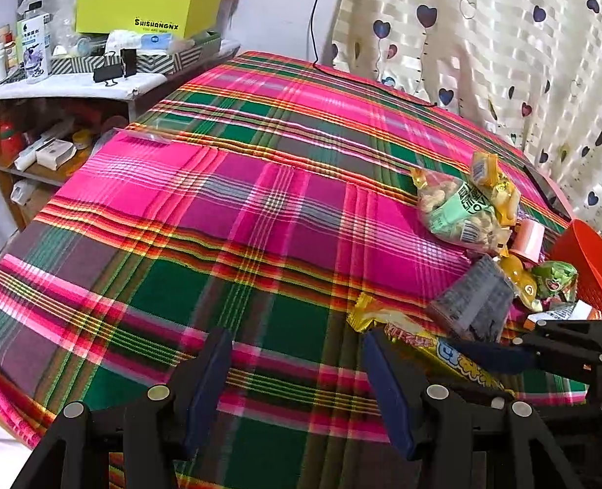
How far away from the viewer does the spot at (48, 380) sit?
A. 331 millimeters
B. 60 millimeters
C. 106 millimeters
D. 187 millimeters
C
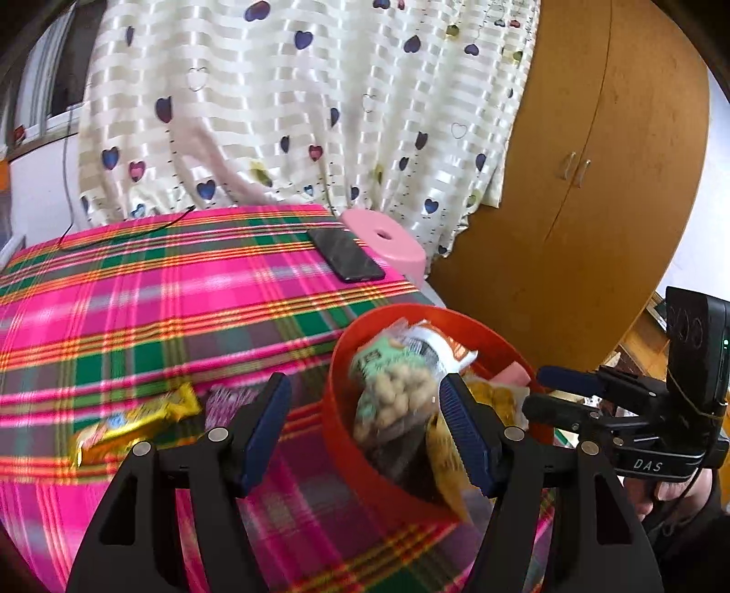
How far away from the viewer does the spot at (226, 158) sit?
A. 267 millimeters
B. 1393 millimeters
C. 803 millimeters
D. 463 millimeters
D
